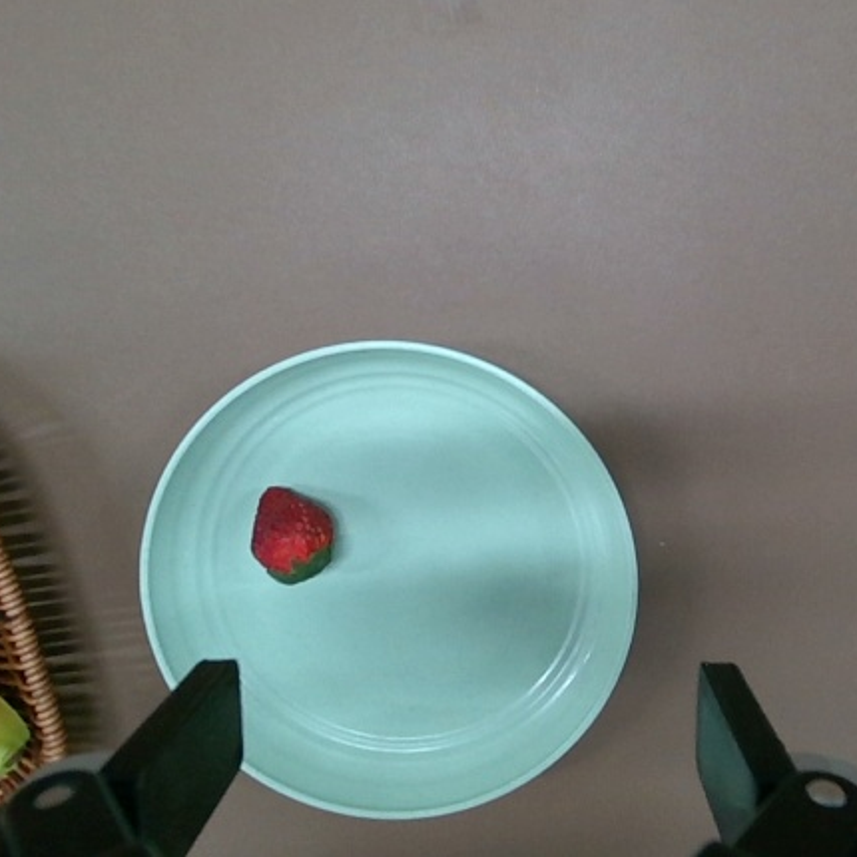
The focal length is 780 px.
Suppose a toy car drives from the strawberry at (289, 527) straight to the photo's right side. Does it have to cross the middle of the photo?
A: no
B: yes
B
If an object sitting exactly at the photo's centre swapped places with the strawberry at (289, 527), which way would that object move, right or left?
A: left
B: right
A
